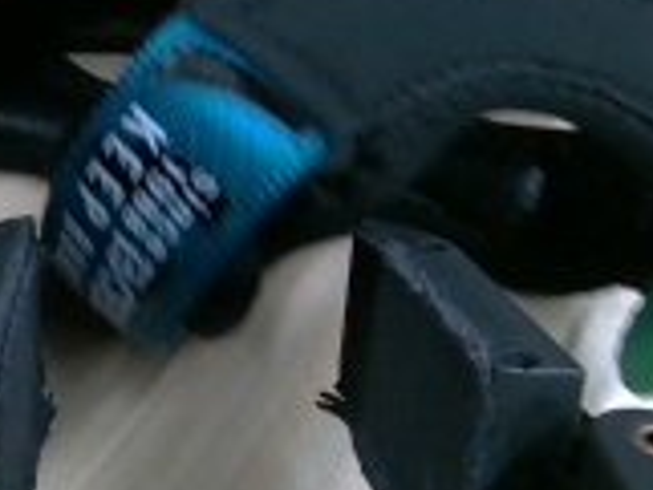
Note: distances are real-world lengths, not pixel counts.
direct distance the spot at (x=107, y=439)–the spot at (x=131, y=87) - 0.057 meters.
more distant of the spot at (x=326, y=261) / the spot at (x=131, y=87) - The spot at (x=326, y=261).
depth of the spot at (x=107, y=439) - 0.132 meters.
